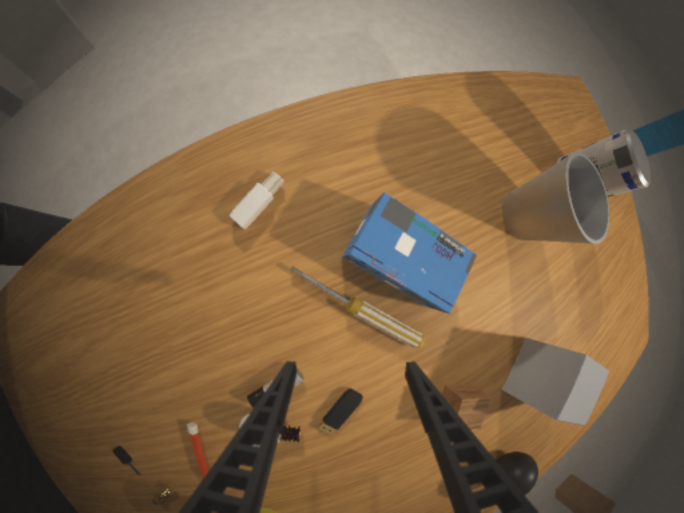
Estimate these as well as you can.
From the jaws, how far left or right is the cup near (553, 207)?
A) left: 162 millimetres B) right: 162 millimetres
B
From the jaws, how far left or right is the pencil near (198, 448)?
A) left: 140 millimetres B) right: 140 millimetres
A
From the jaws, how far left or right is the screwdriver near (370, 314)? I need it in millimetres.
right: 18 millimetres
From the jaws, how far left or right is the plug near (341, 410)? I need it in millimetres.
left: 5 millimetres
